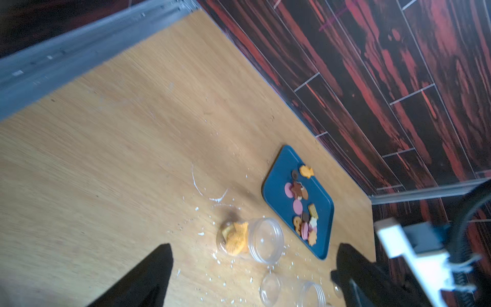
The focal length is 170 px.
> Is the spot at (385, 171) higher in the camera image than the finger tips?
Yes.
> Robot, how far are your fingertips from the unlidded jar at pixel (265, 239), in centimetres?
It's 20.1 cm.
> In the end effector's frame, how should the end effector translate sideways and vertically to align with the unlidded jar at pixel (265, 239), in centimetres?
Move 2.3 cm to the right and 15.2 cm down.
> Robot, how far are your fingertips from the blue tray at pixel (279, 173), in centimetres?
It's 43.8 cm.
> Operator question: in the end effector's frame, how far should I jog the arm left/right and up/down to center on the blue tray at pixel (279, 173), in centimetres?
To center the blue tray at pixel (279, 173) on the tool axis, the gripper moves 8.5 cm to the right and 19.4 cm down.
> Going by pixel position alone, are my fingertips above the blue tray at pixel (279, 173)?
No.
